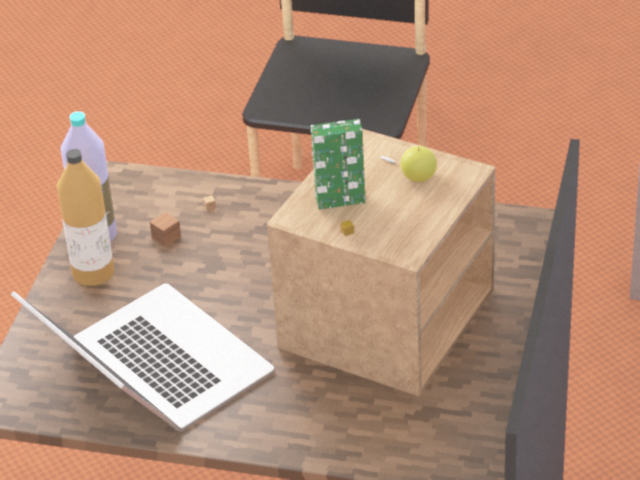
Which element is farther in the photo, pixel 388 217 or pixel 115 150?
pixel 115 150

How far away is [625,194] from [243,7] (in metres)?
1.562

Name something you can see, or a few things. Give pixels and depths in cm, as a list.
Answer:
- laptop (168, 356): 371.7 cm
- cube (165, 229): 397.0 cm

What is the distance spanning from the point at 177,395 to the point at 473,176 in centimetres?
70.7

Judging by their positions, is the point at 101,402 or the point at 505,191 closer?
the point at 101,402

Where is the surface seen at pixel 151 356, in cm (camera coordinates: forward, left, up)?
(372.1, 33.2, -23.0)

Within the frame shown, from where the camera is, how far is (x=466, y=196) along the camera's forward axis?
3575 millimetres

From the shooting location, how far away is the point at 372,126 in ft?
16.354

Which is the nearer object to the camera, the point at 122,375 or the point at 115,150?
the point at 122,375

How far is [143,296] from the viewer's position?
3859 mm

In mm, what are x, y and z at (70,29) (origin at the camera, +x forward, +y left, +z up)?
(6250, 826, 697)

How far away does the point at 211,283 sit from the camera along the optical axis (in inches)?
153.47

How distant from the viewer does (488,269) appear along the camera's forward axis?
379.8 centimetres

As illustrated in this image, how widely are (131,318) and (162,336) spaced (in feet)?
0.290

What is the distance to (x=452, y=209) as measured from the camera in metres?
3.547

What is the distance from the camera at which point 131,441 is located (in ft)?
11.685

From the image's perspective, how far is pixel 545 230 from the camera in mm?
3976

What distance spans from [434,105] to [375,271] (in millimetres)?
2417
